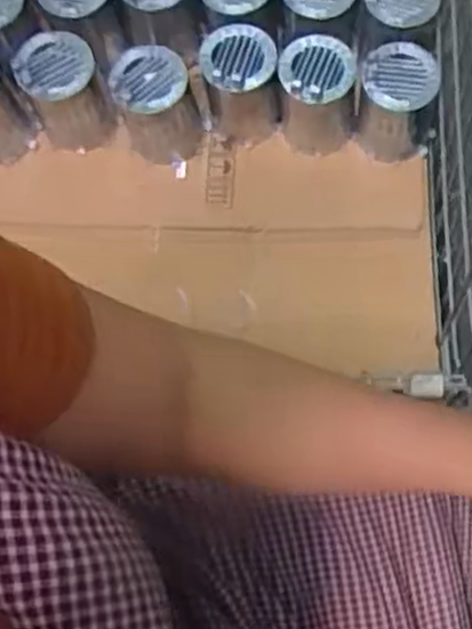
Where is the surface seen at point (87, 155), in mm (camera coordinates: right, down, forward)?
(-178, -193, 1023)

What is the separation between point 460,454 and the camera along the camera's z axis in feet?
1.439

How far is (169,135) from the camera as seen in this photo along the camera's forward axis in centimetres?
94.2

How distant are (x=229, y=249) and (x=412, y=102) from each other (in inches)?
11.06

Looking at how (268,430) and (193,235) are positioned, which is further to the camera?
(193,235)

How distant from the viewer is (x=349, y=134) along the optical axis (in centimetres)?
97.9

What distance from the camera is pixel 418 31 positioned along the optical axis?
0.934 metres

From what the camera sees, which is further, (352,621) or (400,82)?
(400,82)

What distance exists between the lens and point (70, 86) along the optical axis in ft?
3.023

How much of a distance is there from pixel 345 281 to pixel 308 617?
19.96 inches

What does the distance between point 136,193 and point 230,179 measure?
0.381 feet

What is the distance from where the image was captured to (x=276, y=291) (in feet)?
3.313

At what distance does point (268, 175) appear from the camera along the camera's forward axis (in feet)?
3.244

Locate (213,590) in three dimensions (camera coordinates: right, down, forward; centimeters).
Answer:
(-1.5, 18.9, 54.4)

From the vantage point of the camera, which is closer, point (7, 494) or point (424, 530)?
point (7, 494)

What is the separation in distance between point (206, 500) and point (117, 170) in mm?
565

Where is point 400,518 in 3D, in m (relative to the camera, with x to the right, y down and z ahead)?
(0.131, 0.163, 0.620)

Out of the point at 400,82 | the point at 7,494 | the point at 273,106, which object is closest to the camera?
the point at 7,494

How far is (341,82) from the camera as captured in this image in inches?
35.05

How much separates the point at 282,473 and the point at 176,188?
61.7 cm

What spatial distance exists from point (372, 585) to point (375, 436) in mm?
211

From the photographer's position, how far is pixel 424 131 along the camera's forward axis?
1.005 m

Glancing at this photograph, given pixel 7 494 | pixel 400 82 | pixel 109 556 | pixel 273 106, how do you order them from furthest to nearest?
pixel 273 106 > pixel 400 82 > pixel 109 556 > pixel 7 494
